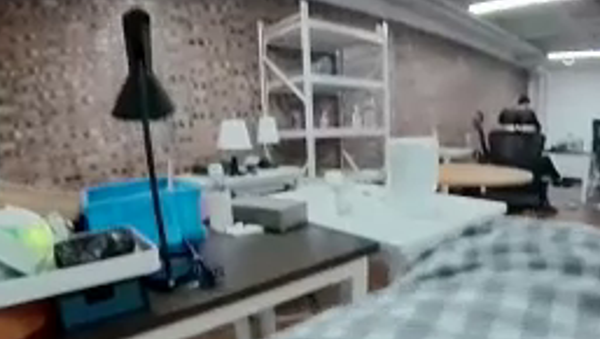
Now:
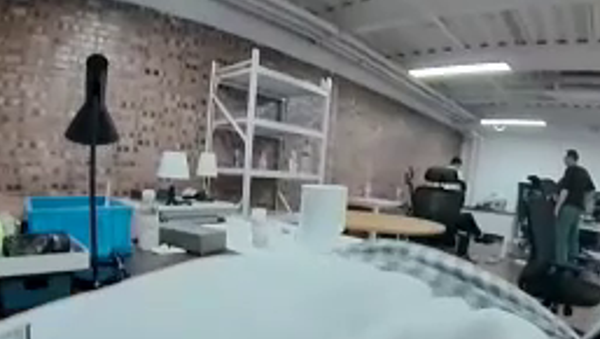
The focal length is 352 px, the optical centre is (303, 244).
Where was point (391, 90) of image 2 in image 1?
[449, 30]
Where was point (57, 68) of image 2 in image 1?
[98, 53]
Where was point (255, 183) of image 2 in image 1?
[319, 144]
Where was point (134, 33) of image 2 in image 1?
[171, 5]
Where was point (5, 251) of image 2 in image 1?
[58, 261]
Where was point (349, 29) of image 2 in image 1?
out of view
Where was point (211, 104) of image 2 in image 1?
[262, 66]
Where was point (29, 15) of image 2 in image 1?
[60, 4]
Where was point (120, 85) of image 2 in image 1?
[165, 59]
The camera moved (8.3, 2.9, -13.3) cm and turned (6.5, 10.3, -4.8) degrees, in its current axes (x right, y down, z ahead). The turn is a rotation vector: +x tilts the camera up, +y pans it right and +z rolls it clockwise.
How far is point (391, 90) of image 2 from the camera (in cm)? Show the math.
Match in image 1: (449, 30)
Lens distortion: too large to triangulate
Depth by eye ≈ 500.9 cm
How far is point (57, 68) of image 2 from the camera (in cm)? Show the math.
Match in image 1: (98, 53)
Lens distortion: too large to triangulate
Depth by eye ≈ 212.5 cm
